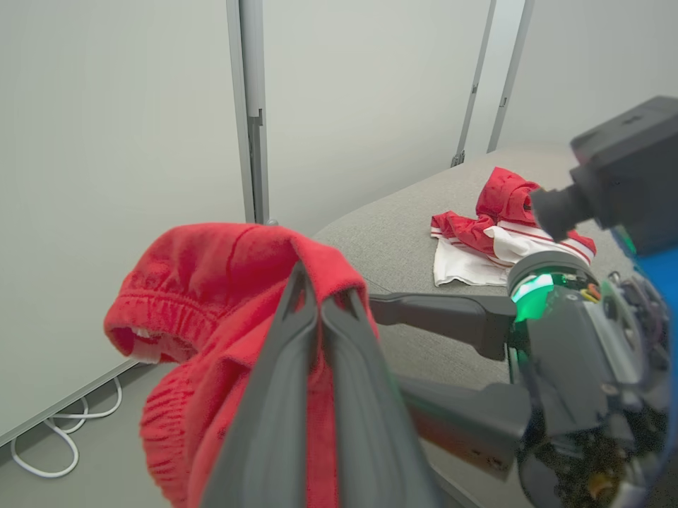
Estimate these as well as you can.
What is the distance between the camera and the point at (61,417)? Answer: 24.8 inches
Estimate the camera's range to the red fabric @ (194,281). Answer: 5.1 inches
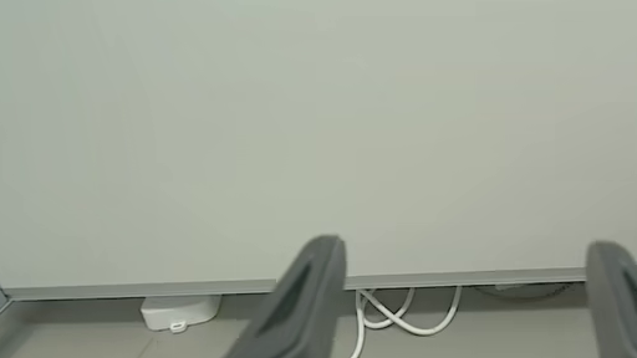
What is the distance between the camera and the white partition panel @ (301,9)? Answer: 23.1 inches
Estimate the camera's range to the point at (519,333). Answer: 26.9 inches
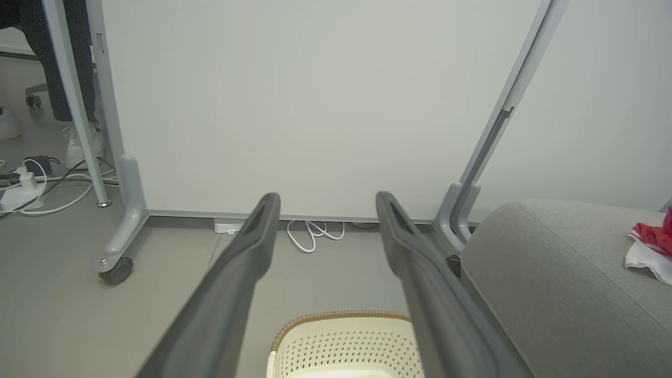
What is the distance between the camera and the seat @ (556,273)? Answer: 17.5 inches
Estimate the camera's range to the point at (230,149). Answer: 25.9 inches
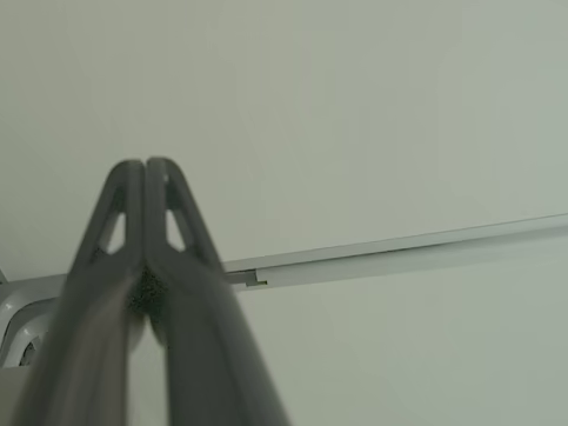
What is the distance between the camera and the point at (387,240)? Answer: 37.2 inches
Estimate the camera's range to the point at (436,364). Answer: 44.9 inches
